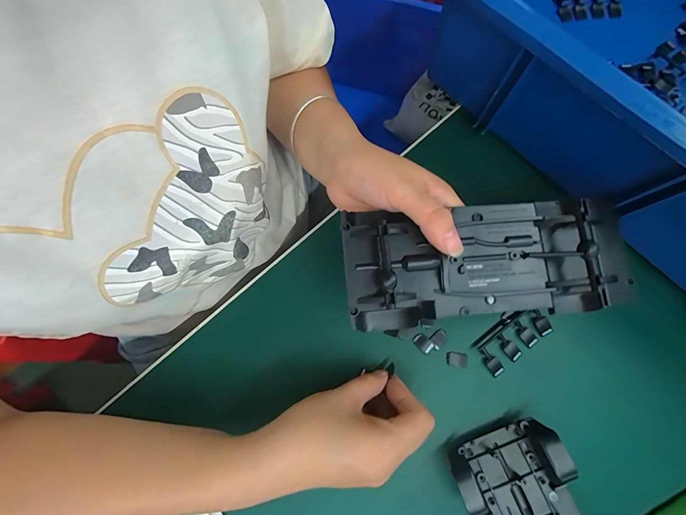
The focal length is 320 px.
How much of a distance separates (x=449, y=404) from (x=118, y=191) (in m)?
0.272

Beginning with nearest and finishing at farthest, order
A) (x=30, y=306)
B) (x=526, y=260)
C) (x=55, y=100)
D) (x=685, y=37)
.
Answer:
(x=55, y=100), (x=30, y=306), (x=526, y=260), (x=685, y=37)

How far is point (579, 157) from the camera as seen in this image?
24.7cm

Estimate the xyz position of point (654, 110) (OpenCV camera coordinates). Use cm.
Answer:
(18.1, -8.5, 18.5)

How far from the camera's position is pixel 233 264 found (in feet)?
0.813

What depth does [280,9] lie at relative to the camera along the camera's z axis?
0.755ft

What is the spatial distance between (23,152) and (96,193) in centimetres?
3.1

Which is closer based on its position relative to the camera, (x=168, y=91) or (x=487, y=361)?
(x=168, y=91)

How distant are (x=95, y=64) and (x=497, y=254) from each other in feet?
0.768

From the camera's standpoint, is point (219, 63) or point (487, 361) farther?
point (487, 361)

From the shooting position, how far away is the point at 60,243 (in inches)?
6.42

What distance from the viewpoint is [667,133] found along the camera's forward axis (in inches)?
7.24

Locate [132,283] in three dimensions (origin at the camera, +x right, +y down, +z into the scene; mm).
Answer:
(-126, 16, 191)

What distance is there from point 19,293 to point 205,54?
0.154 m

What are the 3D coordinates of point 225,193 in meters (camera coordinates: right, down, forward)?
(-0.075, -0.041, 0.205)

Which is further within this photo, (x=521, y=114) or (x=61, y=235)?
(x=521, y=114)

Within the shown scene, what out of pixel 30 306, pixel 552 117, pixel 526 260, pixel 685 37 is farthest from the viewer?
pixel 685 37

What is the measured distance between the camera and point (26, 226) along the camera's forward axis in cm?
15.2

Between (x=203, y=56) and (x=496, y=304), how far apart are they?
0.717 ft

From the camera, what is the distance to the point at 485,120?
11.32 inches

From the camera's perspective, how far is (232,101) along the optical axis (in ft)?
0.620

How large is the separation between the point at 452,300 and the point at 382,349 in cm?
9.7

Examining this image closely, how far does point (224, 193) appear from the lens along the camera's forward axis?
20.4 cm
